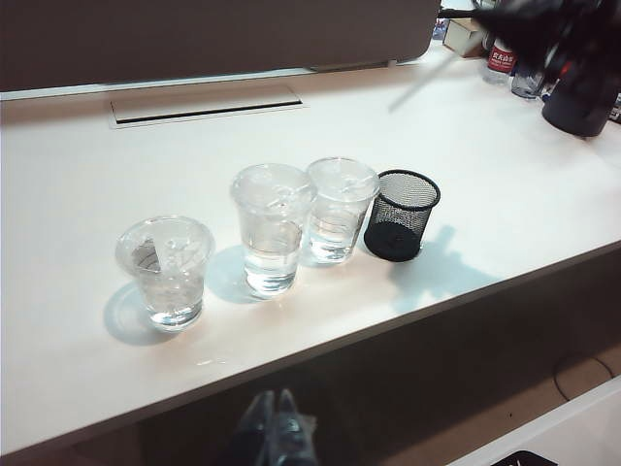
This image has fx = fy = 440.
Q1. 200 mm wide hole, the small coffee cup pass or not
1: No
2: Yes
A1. 2

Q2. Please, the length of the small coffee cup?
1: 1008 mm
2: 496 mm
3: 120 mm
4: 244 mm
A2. 3

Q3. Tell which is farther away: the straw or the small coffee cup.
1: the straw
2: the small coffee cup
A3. 1

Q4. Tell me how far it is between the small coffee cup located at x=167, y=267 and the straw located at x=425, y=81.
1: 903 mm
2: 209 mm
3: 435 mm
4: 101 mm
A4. 1

